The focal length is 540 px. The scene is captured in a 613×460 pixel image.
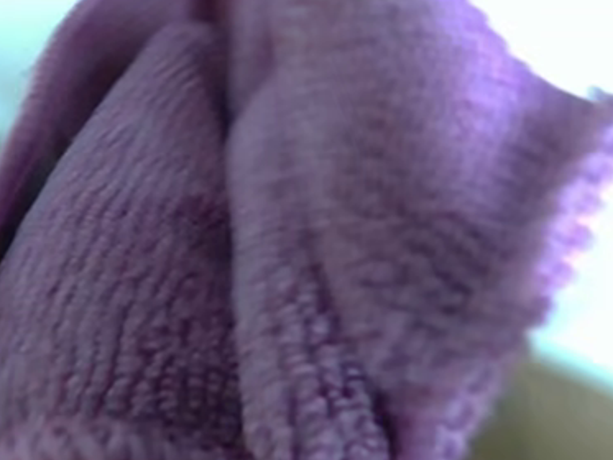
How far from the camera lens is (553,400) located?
777 millimetres

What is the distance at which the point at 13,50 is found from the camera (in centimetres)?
30.9

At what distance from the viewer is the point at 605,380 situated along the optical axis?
0.951 m

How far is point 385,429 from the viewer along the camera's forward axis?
0.222 ft

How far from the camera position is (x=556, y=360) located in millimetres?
837

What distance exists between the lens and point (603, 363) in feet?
2.785

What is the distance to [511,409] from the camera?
0.682 m
